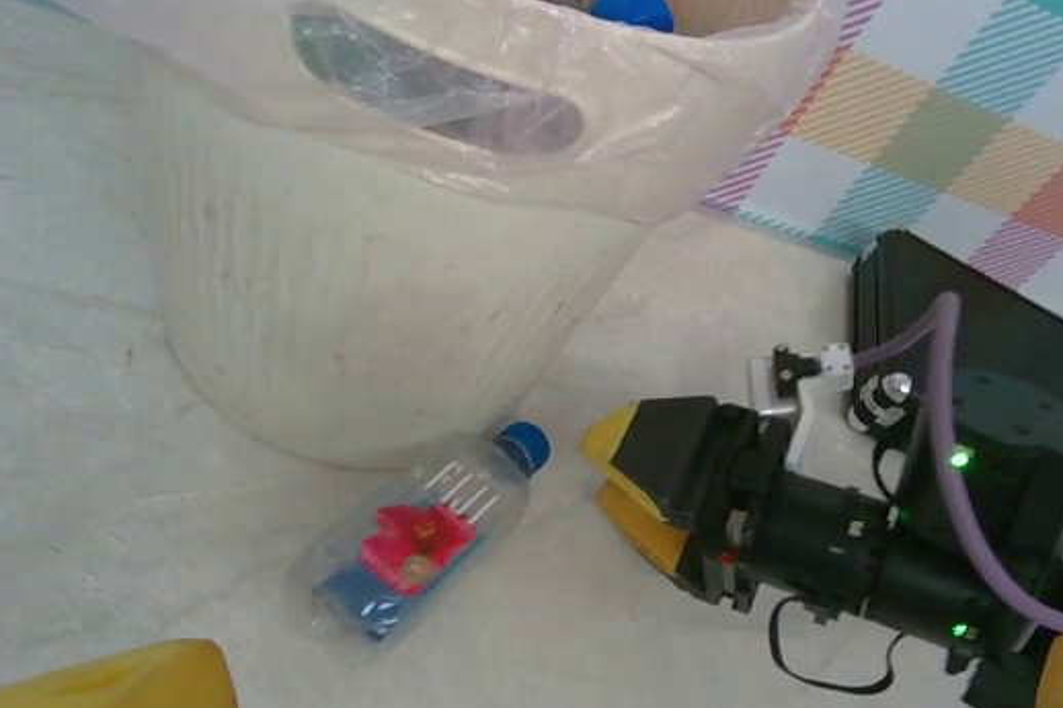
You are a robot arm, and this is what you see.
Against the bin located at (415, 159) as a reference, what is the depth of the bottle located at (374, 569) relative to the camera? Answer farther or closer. Farther
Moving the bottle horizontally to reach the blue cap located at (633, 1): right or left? Right
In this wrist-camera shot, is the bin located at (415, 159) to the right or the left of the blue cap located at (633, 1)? Left
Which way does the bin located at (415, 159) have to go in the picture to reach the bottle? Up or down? Down
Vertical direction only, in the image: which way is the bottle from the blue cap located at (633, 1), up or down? Down
